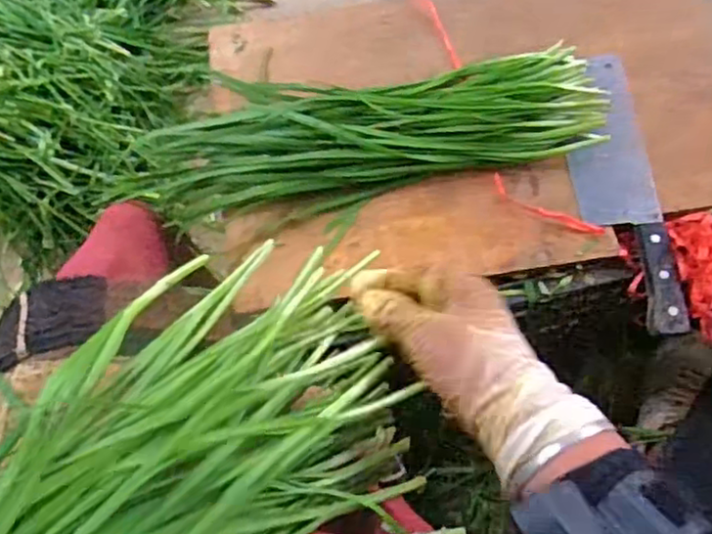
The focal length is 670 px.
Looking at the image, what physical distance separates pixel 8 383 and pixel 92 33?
670mm

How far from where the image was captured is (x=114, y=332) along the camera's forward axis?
1.222 ft

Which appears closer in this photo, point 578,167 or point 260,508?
point 260,508

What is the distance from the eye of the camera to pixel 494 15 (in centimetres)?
69.1

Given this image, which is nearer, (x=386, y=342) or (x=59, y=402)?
(x=59, y=402)

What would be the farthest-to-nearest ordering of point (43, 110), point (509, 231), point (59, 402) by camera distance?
point (43, 110) > point (509, 231) > point (59, 402)

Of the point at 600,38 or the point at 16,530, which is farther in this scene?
the point at 600,38

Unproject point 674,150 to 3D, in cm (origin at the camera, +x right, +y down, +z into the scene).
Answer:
(28.6, -10.5, 60.5)

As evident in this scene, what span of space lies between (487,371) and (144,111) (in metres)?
0.708

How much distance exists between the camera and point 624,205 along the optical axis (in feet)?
1.944

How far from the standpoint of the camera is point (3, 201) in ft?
2.733

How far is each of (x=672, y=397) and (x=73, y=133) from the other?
0.761m

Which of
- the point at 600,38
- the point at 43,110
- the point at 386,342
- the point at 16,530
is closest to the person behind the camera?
the point at 16,530

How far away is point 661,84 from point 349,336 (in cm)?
40.0

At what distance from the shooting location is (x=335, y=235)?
1.958ft

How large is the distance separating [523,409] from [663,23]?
470 mm

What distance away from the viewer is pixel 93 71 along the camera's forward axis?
2.837 ft

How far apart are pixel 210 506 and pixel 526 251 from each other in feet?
1.151

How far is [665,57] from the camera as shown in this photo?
0.617 m

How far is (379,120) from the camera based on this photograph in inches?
23.43

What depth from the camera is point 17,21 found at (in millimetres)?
870

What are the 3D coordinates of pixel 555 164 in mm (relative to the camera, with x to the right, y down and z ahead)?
(180, -93, 609)

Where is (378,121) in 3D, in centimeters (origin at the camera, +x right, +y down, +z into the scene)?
(1.9, -12.9, 59.5)
